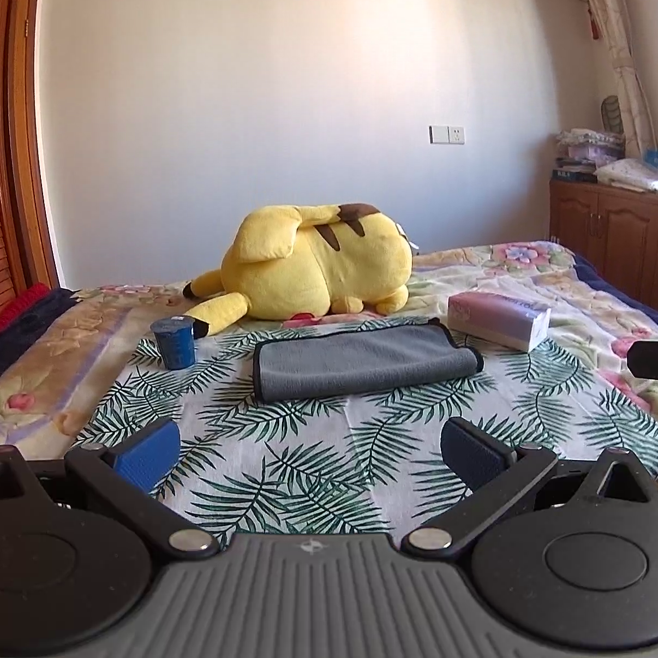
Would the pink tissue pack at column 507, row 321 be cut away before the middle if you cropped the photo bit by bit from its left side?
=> No.
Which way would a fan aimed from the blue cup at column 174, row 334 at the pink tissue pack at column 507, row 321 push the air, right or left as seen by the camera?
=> Right.
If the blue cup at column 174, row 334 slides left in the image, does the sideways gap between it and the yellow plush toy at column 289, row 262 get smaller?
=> No.
